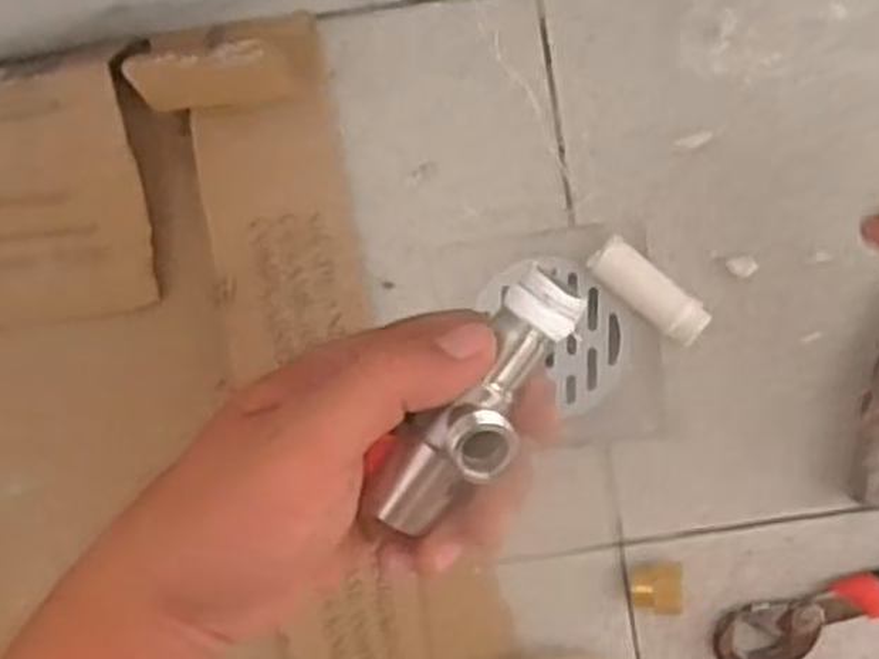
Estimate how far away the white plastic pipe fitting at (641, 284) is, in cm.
45.5
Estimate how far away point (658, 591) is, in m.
0.46
